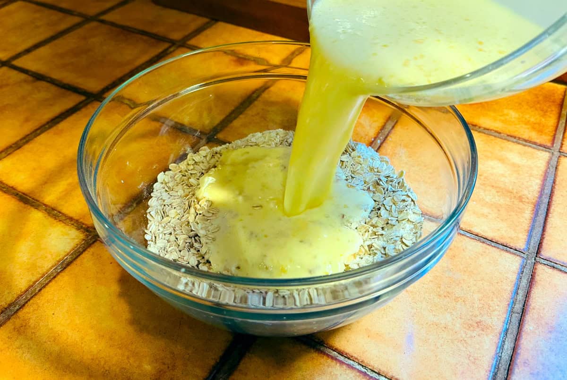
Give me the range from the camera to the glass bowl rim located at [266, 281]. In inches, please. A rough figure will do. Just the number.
13
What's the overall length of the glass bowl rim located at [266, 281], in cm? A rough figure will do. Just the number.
21
